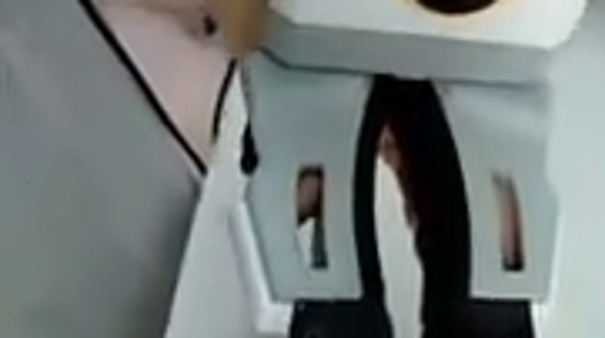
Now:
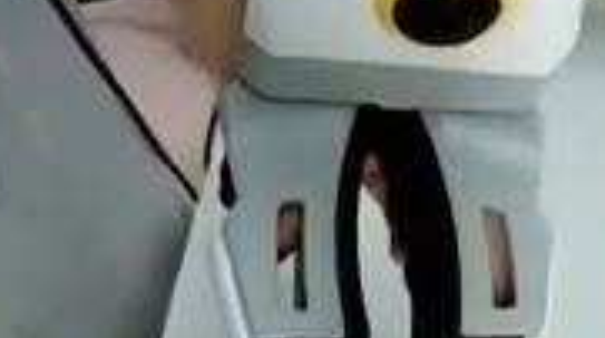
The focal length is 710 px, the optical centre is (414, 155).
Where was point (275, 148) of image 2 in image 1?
[296, 115]
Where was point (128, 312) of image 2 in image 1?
[138, 290]
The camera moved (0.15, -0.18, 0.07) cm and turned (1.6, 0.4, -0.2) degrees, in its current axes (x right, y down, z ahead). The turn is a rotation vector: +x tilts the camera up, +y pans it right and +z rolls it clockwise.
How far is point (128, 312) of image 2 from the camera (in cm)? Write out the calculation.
In image 1: (138, 290)
Lens distortion: too large to triangulate
Depth ≈ 30.0 cm
